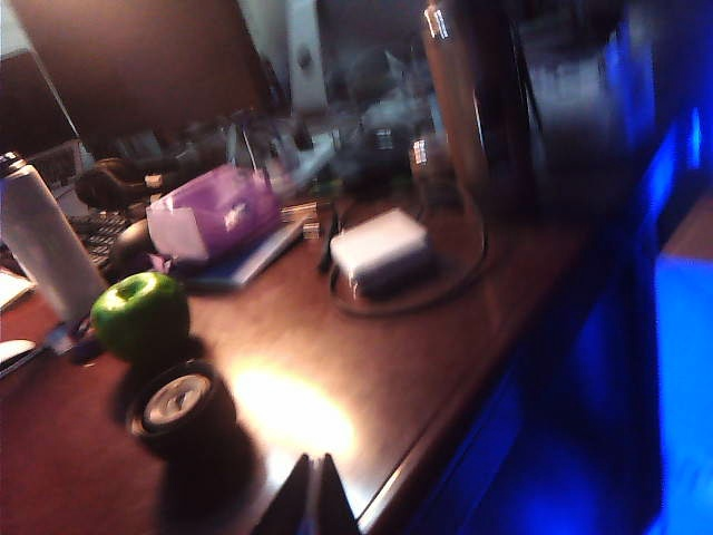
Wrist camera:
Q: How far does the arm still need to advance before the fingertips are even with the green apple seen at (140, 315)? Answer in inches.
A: 10.8 inches
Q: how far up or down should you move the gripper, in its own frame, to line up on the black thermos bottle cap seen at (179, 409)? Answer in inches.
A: 6.3 inches down
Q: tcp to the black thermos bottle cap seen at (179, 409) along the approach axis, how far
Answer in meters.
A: 0.159 meters
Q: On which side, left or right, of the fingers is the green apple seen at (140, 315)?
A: left
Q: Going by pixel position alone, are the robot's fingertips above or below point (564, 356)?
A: below
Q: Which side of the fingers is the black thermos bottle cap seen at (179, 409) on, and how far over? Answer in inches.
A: 4.3 inches left
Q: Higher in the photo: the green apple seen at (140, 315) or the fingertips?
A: the green apple seen at (140, 315)
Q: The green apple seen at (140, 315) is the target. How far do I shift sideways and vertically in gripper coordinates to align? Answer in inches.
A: 7.2 inches left, 6.9 inches down
